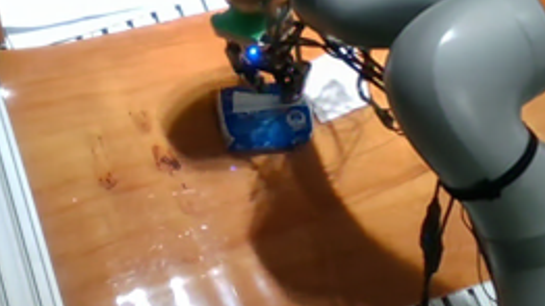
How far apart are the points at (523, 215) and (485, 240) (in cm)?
6.3
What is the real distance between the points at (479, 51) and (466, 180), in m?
0.13
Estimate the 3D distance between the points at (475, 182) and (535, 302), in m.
0.14
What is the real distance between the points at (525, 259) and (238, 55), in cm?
64.8
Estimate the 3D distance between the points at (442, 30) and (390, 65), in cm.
6.4
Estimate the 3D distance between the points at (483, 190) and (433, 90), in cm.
11.9
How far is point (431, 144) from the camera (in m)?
0.92
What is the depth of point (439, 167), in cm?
93.9
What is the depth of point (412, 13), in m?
1.01
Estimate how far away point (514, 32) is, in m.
0.90
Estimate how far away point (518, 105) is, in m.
0.92
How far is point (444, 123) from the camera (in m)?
0.89
